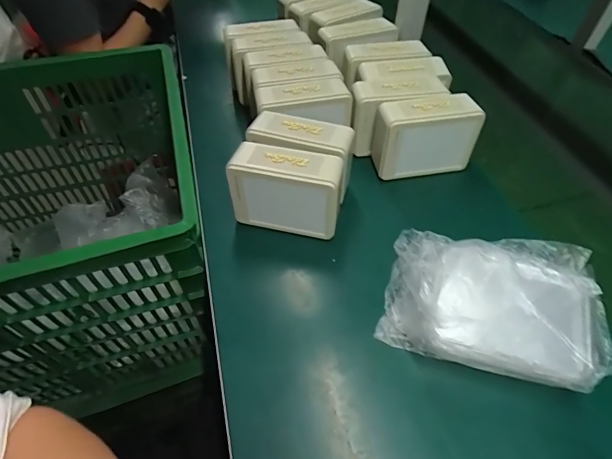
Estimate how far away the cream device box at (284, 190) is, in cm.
50.1
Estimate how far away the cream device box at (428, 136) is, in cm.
55.7
